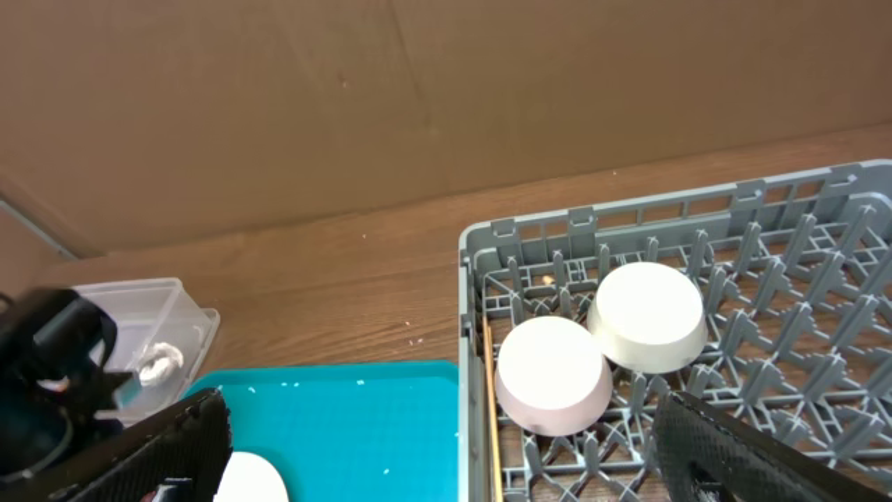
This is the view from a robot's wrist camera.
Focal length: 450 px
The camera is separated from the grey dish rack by 54.8 centimeters.
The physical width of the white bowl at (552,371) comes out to 10.8 centimeters.
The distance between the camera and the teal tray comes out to 54.2 centimeters.
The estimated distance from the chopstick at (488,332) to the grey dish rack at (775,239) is 36.9 centimeters.
